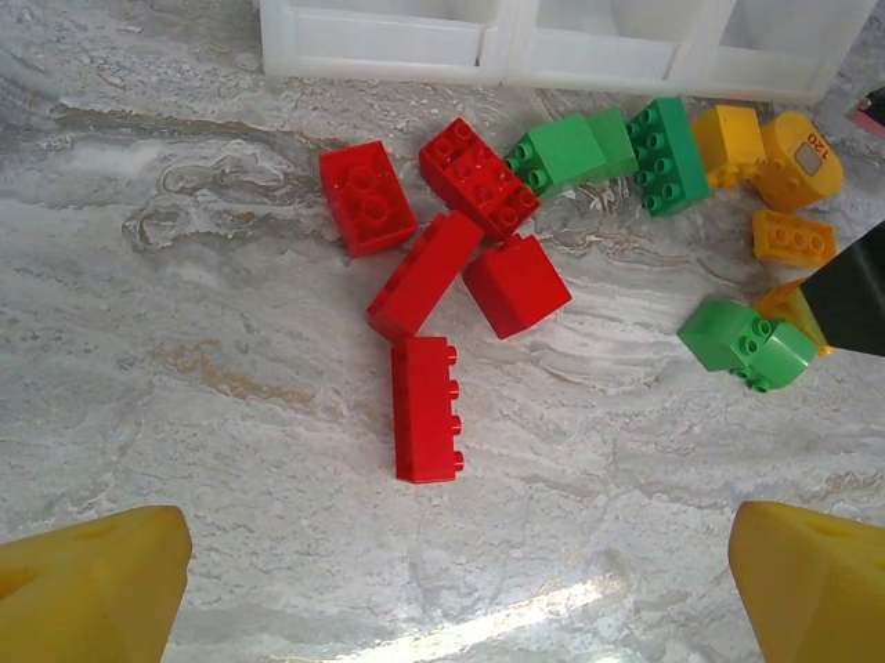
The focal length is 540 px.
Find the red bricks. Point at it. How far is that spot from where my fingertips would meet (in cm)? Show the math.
Where the fingertips would meet: pixel (456, 536), depth ≈ 9.3 cm
Red bricks: pixel (422, 406), depth ≈ 23.7 cm
Ahead = object depth - fingertip depth = 23.7 - 9.3 = 14.4 cm
Right of the fingertips ≈ -1.3 cm
Down from the fingertips ≈ -0.3 cm
Total distance = √(ahead² + right² + down²) = √(14.4² + (-1.3)² + (-0.3)²) = 14.5 cm
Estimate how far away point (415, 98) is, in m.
0.300
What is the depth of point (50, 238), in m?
0.230
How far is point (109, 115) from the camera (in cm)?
24.7
